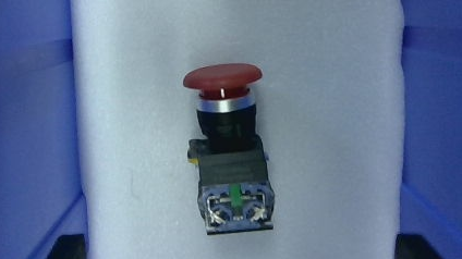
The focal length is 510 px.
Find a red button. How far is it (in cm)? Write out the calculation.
Location: (218, 82)
Edge pixels: (184, 85), (260, 77)
Apparent size = √((260 - 184)² + (85 - 77)²) = 76 px
Actual size ≈ 3.6 cm
Distance = focal length × actual size / apparent size = 510 × 3.6 / 76 = 24.2 cm
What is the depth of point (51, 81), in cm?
23.7
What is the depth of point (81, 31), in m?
0.265
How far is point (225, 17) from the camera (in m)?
0.264
